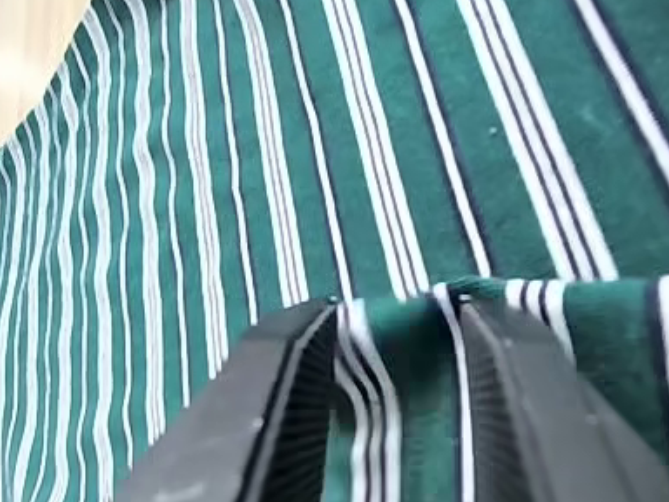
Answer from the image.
Measured in 3D, the distance from pixel (x=474, y=316) to pixel (x=537, y=239) is 32mm.
The 3D distance between pixel (x=579, y=178) and pixel (x=460, y=485) comes to 65mm.
The camera sees pixel (x=474, y=316) at a depth of 86mm.
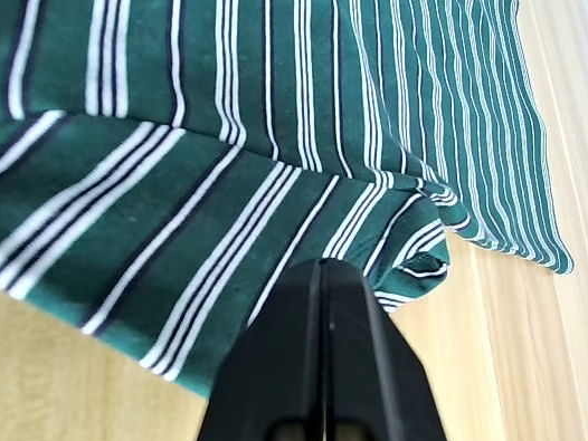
Measured in 3D, the distance from pixel (x=212, y=109) to pixel (x=406, y=102) is 151mm.
The 3D distance between pixel (x=248, y=285) and pixel (x=498, y=237) comes to 236mm.
The camera sees pixel (x=406, y=102) at a depth of 237mm.
